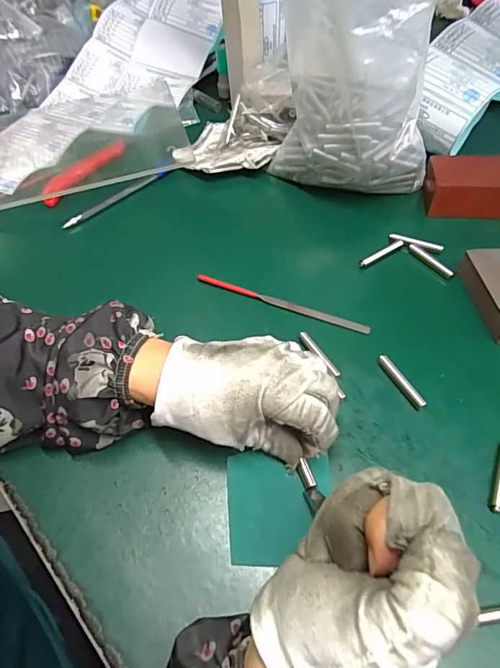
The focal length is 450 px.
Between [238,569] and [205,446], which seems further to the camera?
[205,446]

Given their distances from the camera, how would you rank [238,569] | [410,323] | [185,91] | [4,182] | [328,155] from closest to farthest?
[238,569] → [410,323] → [328,155] → [4,182] → [185,91]

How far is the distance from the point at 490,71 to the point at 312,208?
0.783 ft

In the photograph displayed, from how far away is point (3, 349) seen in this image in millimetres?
286

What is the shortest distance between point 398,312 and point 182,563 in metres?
0.267

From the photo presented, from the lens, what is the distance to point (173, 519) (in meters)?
0.284

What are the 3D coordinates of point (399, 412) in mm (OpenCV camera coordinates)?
(107, 56, 320)

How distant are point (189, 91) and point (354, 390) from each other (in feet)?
1.566

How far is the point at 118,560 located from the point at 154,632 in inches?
1.79

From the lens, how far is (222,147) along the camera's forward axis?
1.753ft

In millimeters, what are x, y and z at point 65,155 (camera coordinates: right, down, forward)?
(-219, -212, 532)

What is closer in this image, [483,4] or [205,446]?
[205,446]

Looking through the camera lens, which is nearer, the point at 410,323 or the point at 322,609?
the point at 322,609

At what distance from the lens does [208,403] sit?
267mm

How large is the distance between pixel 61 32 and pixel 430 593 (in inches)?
32.04

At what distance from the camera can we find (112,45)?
2.088ft

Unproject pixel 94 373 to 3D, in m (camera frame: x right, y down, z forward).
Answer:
(-0.096, 0.024, 0.276)

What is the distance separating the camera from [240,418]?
0.267 metres

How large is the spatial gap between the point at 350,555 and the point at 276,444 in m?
0.110

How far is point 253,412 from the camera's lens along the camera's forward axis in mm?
264

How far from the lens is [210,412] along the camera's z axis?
0.879ft

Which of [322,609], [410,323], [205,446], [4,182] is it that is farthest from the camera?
[4,182]

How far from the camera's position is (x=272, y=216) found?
484 mm
